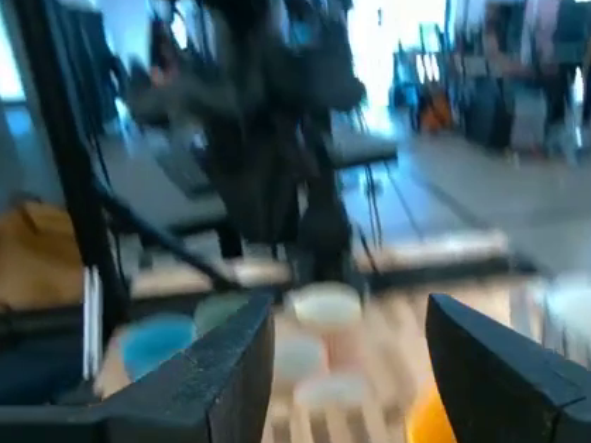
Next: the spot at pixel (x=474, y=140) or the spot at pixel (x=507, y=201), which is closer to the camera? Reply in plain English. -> The nearer one is the spot at pixel (x=507, y=201).
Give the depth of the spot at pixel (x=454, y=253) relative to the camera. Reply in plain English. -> Roughly 35.4 inches from the viewpoint.
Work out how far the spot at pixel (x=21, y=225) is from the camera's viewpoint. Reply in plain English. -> Looks like 49.4 inches.
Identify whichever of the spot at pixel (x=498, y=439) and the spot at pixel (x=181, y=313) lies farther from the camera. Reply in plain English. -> My answer is the spot at pixel (x=181, y=313).
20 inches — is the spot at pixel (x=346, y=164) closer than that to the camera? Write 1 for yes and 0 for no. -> 0
